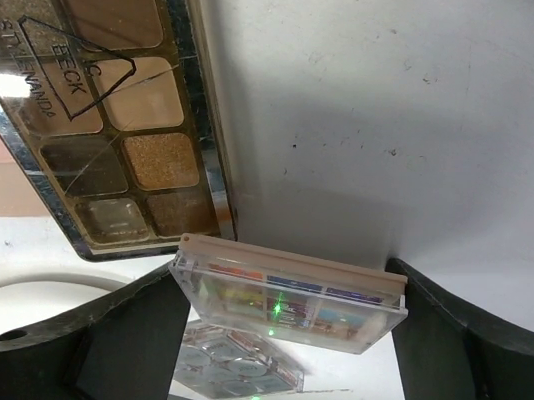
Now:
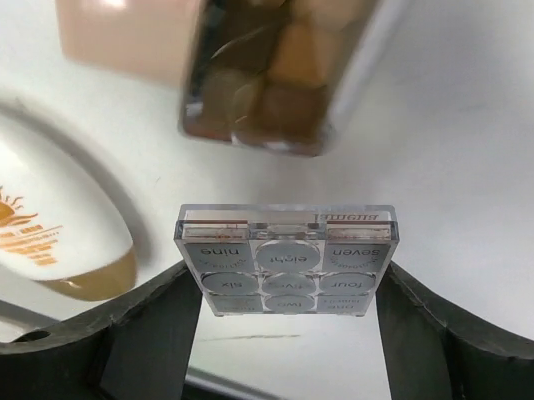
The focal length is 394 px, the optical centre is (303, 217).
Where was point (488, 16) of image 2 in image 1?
[349, 50]
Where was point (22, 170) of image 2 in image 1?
[24, 296]
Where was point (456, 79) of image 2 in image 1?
[356, 128]
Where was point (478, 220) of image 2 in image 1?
[493, 265]
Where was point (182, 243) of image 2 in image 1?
moved
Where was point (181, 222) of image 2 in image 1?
moved
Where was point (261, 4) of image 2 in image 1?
[79, 139]
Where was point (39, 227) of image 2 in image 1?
hidden
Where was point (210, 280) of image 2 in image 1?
moved
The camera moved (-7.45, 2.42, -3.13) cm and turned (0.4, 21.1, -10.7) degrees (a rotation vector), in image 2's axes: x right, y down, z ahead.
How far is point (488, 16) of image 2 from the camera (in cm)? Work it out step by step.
In image 1: (349, 50)
Lens distortion: small
With the camera's turn undone = (349, 50) rotated by (-0.4, -21.1, 10.7) degrees = (233, 49)
Disparity in x = 233 - 488 = -255 px
Pixels from centre = 233 - 303 = -70 px
Depth = (focal length * move right - pixels from centre * move ahead) / disparity = (394 * (-7.45) - (-70) * (-3.13)) / (-255) = (-2935.3 - 219.1) / (-255) = -3154.4 / (-255) = 12.4 cm
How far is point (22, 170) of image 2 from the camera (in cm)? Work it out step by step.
In image 1: (24, 296)
Lens distortion: small
With the camera's turn undone = (24, 296) rotated by (-0.4, -21.1, 10.7) degrees = (-309, 241)
Disparity in x = -309 - 22 = -331 px
Pixels from centre = -309 - 303 = -612 px
Depth = (focal length * move right - pixels from centre * move ahead) / disparity = (394 * (-7.45) - (-612) * (-3.13)) / (-331) = (-2935.3 - 1915.56) / (-331) = -4850.86 / (-331) = 14.7 cm
